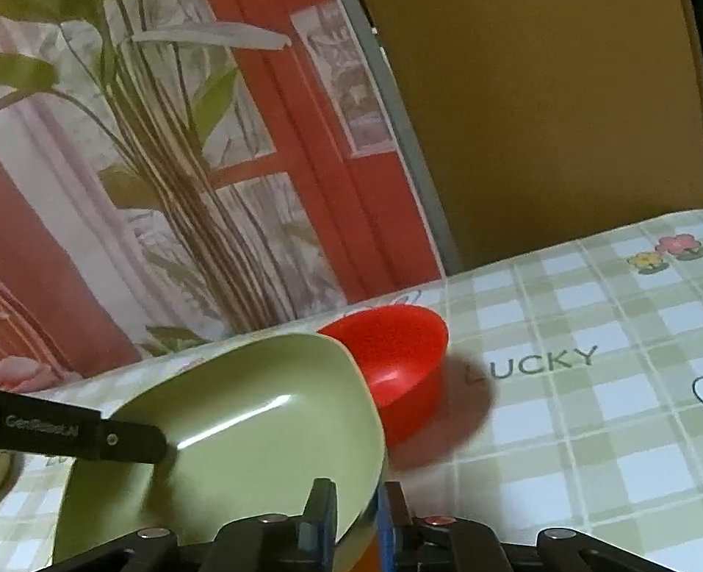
(1) The spot at x=15, y=512 — depth?
a. 91.5cm
b. 42.5cm
c. 19.8cm
d. 196.9cm
Solution: b
(2) Range to the spot at x=146, y=85?
a. 20.5cm
b. 31.4cm
c. 13.3cm
d. 48.3cm
Solution: d
(3) Say the depth of the spot at x=571, y=82.
a. 46.6cm
b. 92.8cm
Solution: a
(4) distance from camera to the spot at x=39, y=15?
a. 90.8cm
b. 387.7cm
c. 43.9cm
d. 187.6cm
Solution: c
